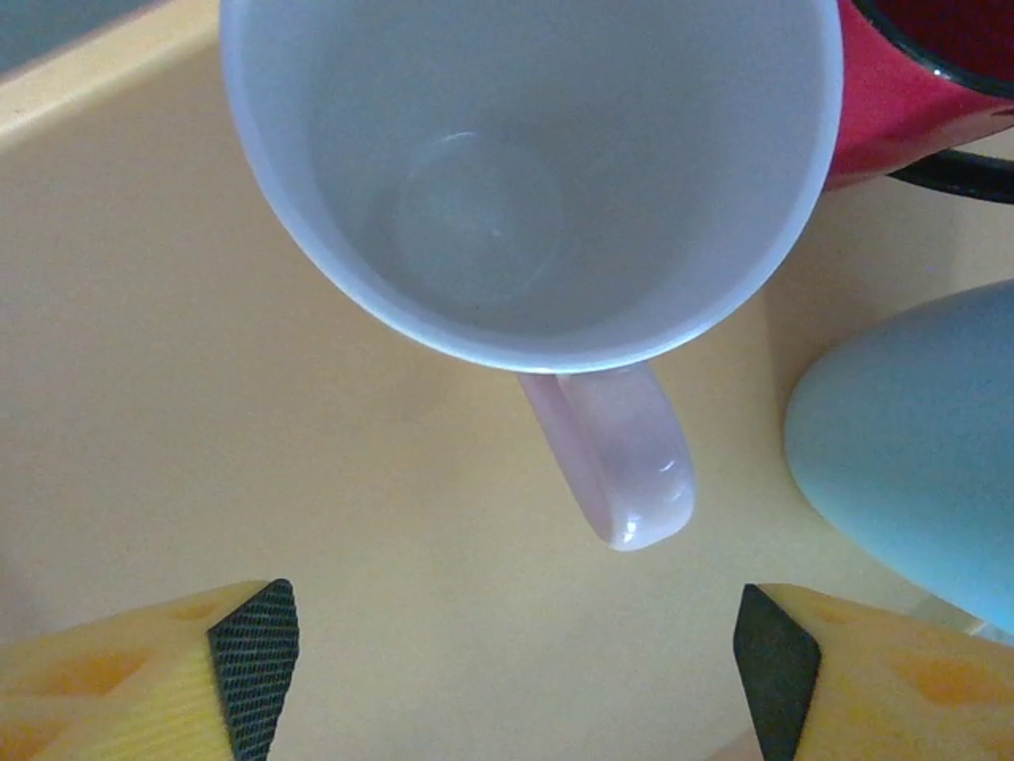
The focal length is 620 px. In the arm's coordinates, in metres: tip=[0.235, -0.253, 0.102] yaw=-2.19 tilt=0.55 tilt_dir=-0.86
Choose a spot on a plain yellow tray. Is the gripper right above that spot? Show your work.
Plain yellow tray: pixel (240, 428)
Where the gripper would land: (473, 490)
Gap right in the image ~ -0.064 m
Gap up in the image ~ 0.018 m
Image right, in the arm's axes = (cos(yaw), sin(yaw)) = (cos(-2.19), sin(-2.19)) = (-0.580, -0.814)
Image up, in the arm's axes = (-sin(yaw), cos(yaw)) = (0.814, -0.580)
Move = gap right * image right + gap up * image up = -0.064 * (-0.580, -0.814) + 0.018 * (0.814, -0.580) = (0.052, 0.042) m
Target = tip + move = (0.235, -0.253) + (0.052, 0.042) = (0.287, -0.211) m
Length of the move = sqrt(0.052**2 + 0.042**2) = 0.067 m
Lined up (within 0.02 m)? 0.067 >= 0.02, so no
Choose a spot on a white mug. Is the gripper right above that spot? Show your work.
White mug: pixel (523, 159)
Where the gripper would land: (473, 490)
Gap right in the image ~ 0.012 m
Gap up in the image ~ 0.093 m
Image right, in the arm's axes = (cos(yaw), sin(yaw)) = (cos(-2.19), sin(-2.19)) = (-0.580, -0.814)
Image up, in the arm's axes = (-sin(yaw), cos(yaw)) = (0.814, -0.580)
Move = gap right * image right + gap up * image up = 0.012 * (-0.580, -0.814) + 0.093 * (0.814, -0.580) = (0.069, -0.064) m
Target = tip + move = (0.235, -0.253) + (0.069, -0.064) = (0.304, -0.317) m
Length of the move = sqrt(0.069**2 + (-0.064)**2) = 0.094 m
Lined up (within 0.02 m)? 0.094 >= 0.02, so no
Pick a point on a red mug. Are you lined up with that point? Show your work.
Red mug: pixel (919, 78)
Where the gripper would land: (473, 490)
Gap right in the image ~ 0.071 m
Gap up in the image ~ 0.084 m
Image right, in the arm's axes = (cos(yaw), sin(yaw)) = (cos(-2.19), sin(-2.19)) = (-0.580, -0.814)
Image up, in the arm's axes = (-sin(yaw), cos(yaw)) = (0.814, -0.580)
Move = gap right * image right + gap up * image up = 0.071 * (-0.580, -0.814) + 0.084 * (0.814, -0.580) = (0.027, -0.107) m
Target = tip + move = (0.235, -0.253) + (0.027, -0.107) = (0.262, -0.360) m
Length of the move = sqrt(0.027**2 + (-0.107)**2) = 0.110 m
Lined up (within 0.02 m)? 0.110 >= 0.02, so no
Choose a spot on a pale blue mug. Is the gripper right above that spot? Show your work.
Pale blue mug: pixel (919, 460)
Where the gripper would land: (473, 490)
Gap right in the image ~ 0.087 m
Gap up in the image ~ 0.014 m
Image right, in the arm's axes = (cos(yaw), sin(yaw)) = (cos(-2.19), sin(-2.19)) = (-0.580, -0.814)
Image up, in the arm's axes = (-sin(yaw), cos(yaw)) = (0.814, -0.580)
Move = gap right * image right + gap up * image up = 0.087 * (-0.580, -0.814) + 0.014 * (0.814, -0.580) = (-0.039, -0.079) m
Target = tip + move = (0.235, -0.253) + (-0.039, -0.079) = (0.196, -0.332) m
Length of the move = sqrt((-0.039)**2 + (-0.079)**2) = 0.088 m
Lined up (within 0.02 m)? 0.088 >= 0.02, so no
